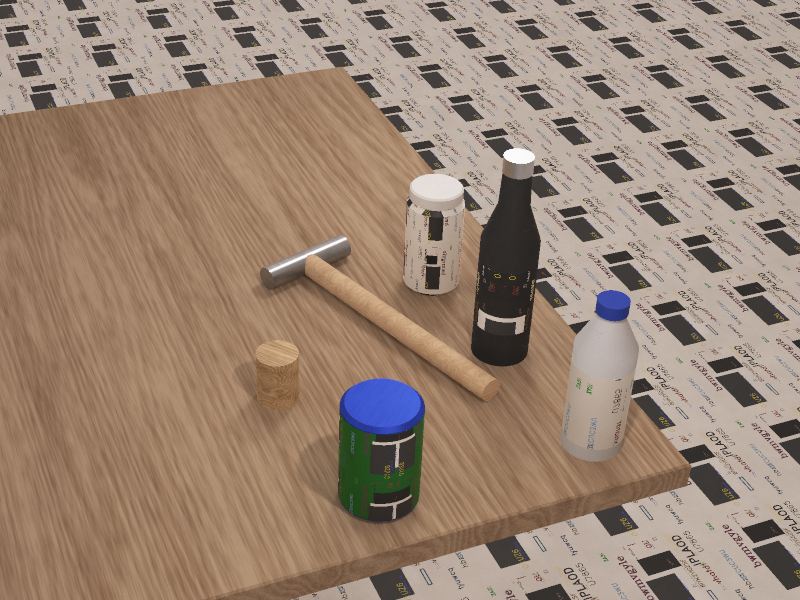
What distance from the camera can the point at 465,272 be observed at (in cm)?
149.4

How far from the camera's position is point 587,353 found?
1.177 m

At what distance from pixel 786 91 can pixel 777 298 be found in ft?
3.563

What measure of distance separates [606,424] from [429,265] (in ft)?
1.006

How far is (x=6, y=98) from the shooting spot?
11.504 ft

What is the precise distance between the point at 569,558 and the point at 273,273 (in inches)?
38.98

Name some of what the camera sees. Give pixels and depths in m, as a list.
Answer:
- jar (433, 234): 1.400 m
- bottle (507, 268): 1.283 m

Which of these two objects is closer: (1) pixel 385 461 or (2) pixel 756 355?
(1) pixel 385 461

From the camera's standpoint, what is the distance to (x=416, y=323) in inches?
55.47

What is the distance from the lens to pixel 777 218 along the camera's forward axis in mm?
3145

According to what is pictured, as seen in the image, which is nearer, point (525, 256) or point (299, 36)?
point (525, 256)

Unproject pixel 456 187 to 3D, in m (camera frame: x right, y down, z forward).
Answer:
(0.061, -0.121, 1.402)

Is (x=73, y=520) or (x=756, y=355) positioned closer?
(x=73, y=520)

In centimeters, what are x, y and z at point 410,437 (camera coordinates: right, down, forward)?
(0.9, 11.7, 111.1)

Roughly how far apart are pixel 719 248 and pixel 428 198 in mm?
1789

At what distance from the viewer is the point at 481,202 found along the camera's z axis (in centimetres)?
315.3

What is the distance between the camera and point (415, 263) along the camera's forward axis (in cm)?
142.9

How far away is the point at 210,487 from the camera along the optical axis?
3.898ft
